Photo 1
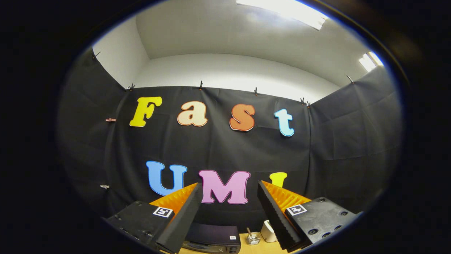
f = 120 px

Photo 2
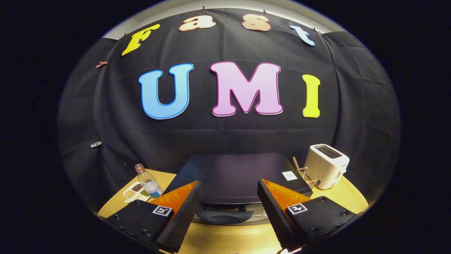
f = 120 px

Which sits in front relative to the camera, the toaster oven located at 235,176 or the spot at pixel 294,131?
the toaster oven located at 235,176

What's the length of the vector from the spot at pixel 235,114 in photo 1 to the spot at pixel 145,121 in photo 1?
approximately 28.4 inches

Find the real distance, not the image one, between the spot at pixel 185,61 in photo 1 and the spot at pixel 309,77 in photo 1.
approximately 100.0 inches

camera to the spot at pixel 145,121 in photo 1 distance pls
approximately 30.6 inches

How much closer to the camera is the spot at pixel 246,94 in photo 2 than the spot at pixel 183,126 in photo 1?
10.7 inches

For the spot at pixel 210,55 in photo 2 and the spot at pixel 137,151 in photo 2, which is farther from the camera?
the spot at pixel 137,151 in photo 2

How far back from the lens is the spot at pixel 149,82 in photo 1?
approximately 59.1 inches

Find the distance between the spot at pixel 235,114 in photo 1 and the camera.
approximately 34.1 inches

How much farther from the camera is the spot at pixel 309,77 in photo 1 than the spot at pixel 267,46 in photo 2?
53.6 inches

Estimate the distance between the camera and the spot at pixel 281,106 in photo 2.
approximately 21.3 inches

